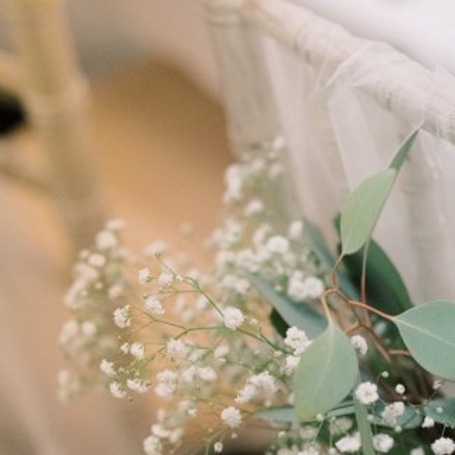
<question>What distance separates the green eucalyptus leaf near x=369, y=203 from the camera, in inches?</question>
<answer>31.8 in</answer>
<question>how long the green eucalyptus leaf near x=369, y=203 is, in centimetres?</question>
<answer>6.7 cm</answer>
